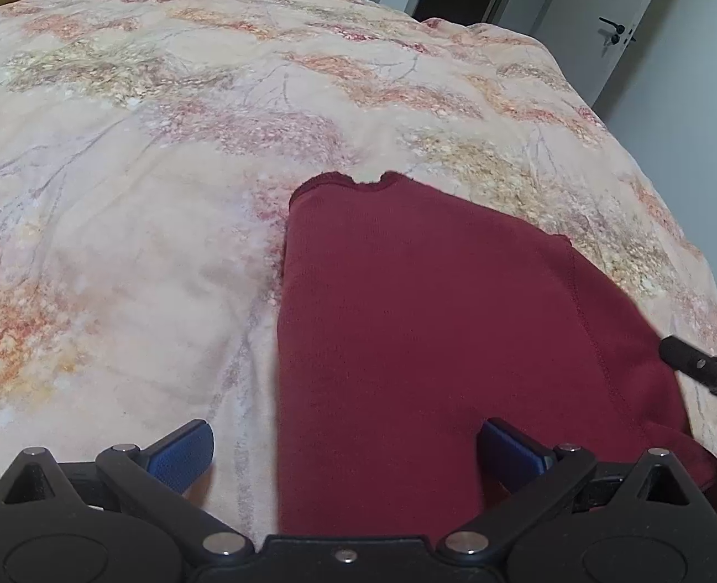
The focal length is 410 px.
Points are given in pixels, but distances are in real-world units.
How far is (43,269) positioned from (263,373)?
133mm

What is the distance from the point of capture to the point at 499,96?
2.050 ft

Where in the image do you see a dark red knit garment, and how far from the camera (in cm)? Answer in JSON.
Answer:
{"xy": [425, 303], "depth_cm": 18.9}

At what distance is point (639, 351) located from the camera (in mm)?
203

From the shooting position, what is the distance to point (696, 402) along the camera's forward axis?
0.855ft

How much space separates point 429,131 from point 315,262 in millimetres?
280

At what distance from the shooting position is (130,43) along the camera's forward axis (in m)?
0.411

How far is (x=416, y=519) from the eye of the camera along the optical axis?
0.396ft

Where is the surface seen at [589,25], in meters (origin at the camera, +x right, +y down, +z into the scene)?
(1.234, -1.457, 1.623)

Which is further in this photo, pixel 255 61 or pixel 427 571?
pixel 255 61

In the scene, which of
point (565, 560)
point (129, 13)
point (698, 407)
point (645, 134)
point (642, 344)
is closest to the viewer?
point (565, 560)

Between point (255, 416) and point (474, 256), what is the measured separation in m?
0.139

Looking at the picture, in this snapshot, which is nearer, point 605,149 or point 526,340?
point 526,340

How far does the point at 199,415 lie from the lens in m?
0.160

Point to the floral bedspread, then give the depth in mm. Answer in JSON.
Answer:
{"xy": [93, 192], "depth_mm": 222}

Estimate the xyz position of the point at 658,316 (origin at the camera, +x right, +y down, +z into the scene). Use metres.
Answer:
(0.290, 0.018, 0.324)

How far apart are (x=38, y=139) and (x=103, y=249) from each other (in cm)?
15.8

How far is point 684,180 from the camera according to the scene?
1.399 metres

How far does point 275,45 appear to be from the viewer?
52.6 centimetres
